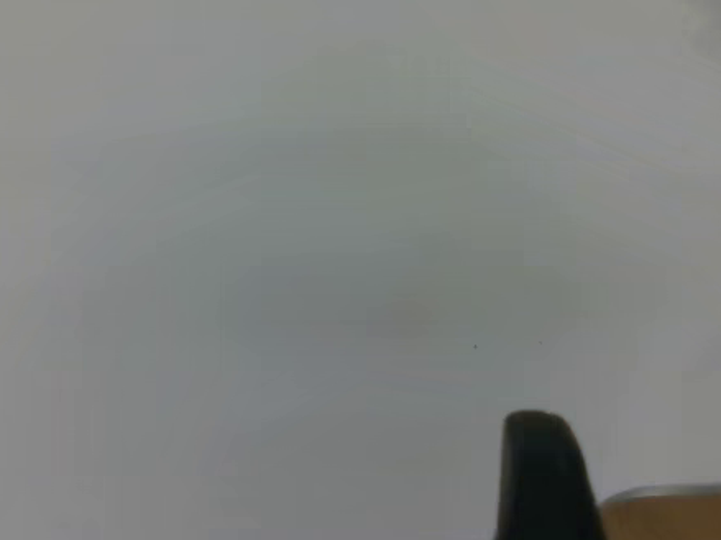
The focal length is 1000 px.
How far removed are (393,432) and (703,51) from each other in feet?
0.892

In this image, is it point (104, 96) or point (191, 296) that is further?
point (104, 96)

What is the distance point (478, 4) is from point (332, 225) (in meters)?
0.160

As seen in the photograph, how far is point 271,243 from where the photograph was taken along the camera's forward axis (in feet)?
1.673

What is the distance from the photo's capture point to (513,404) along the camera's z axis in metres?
0.473

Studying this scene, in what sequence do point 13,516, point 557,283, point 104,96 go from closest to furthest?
point 13,516 < point 557,283 < point 104,96

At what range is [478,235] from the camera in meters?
0.508

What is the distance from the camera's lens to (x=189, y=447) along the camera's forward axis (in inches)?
18.48

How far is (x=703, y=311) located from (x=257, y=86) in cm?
26.0

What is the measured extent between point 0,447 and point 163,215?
136 millimetres

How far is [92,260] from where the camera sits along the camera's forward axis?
1.672ft

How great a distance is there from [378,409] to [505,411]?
2.33 inches

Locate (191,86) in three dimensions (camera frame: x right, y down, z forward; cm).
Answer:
(-9.2, -10.1, 55.0)

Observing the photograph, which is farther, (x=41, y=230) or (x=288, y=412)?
(x=41, y=230)

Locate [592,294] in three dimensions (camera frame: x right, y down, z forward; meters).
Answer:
(0.114, 0.012, 0.493)

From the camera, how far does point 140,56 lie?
55.8cm

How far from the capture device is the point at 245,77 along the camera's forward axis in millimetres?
551

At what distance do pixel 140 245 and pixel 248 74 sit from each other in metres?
0.114

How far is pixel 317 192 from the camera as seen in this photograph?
1.709 ft

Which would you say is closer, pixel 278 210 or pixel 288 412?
pixel 288 412

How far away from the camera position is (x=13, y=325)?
497 millimetres

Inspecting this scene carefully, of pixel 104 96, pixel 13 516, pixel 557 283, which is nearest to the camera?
pixel 13 516

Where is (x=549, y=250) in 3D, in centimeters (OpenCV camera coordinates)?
(9.5, -1.0, 50.3)
